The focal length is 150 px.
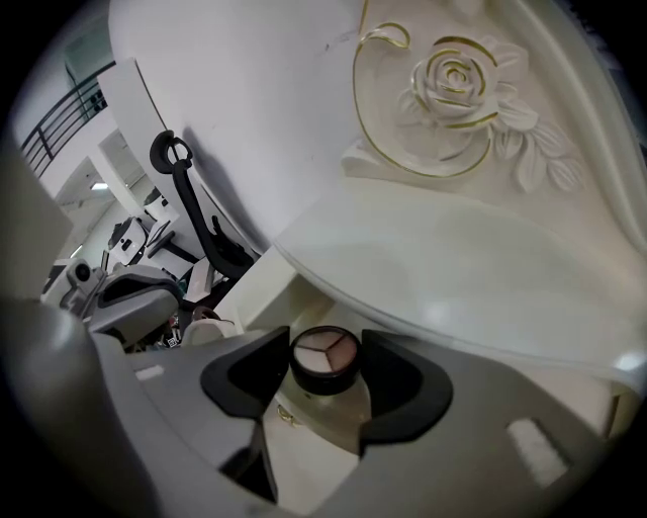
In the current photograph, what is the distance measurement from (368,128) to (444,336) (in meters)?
0.17

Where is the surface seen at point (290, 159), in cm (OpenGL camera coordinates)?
(-6.8, 18.1, -25.7)

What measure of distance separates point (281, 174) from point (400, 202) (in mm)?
273

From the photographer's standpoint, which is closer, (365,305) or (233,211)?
(365,305)

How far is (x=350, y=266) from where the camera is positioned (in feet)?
0.33

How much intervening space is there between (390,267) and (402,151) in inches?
4.34

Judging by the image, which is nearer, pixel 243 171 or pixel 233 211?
pixel 243 171

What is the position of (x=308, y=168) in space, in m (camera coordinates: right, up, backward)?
(-0.032, 0.156, -0.251)

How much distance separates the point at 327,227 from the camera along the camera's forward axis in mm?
135

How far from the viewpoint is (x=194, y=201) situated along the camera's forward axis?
0.44 metres

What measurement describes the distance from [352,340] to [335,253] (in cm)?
6.0

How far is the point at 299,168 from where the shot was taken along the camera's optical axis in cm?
26.3

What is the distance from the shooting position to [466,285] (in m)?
0.07

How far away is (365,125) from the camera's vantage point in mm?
115

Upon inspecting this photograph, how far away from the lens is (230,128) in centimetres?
27.0

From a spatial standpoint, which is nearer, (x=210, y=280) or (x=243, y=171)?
(x=243, y=171)

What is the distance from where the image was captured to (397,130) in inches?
4.09
